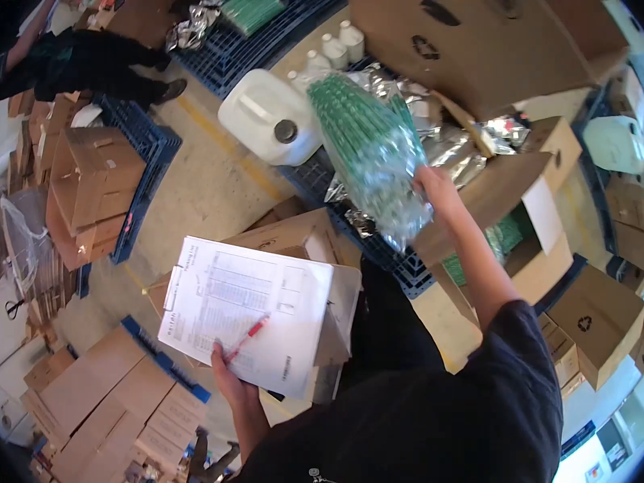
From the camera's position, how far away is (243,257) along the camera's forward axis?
0.411 meters

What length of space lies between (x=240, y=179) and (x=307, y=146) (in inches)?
25.20

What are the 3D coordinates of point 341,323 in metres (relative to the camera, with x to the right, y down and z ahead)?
(0.047, 0.197, 0.574)

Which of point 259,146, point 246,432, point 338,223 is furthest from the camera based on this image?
point 338,223

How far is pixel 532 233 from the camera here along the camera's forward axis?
0.631 metres

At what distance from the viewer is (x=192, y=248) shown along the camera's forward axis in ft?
1.425

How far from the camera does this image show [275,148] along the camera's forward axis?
63.3 cm

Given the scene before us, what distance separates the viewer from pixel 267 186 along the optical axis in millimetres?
1196

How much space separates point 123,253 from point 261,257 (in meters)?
1.657

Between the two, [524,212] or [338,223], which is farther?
[338,223]

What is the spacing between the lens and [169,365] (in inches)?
66.19

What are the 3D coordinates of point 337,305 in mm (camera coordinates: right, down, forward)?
(35, 152, 572)

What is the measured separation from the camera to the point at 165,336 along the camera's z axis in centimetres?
37.4

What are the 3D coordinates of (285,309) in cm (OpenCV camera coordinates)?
(-5.6, 10.5, 37.3)

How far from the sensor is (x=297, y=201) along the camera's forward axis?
1.170 meters

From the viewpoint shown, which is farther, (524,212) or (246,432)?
(524,212)

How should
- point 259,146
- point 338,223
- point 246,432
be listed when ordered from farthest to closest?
1. point 338,223
2. point 259,146
3. point 246,432

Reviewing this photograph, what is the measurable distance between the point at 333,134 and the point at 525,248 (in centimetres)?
75.2

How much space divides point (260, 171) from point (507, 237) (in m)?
1.129

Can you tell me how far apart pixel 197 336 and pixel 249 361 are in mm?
108

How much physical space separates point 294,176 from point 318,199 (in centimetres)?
15.8

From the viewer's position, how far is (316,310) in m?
0.365
